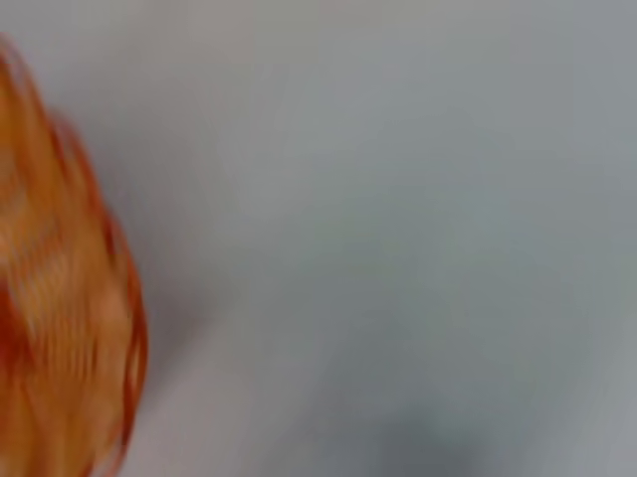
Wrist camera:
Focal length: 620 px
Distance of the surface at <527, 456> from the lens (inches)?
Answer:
6.1in.
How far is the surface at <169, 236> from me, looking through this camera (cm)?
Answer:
16.7cm.
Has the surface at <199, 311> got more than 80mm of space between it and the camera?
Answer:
Yes.
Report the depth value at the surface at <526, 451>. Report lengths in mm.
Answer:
154mm.
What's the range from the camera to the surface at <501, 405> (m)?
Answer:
0.157m.
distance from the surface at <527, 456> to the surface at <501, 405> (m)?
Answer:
0.013m.
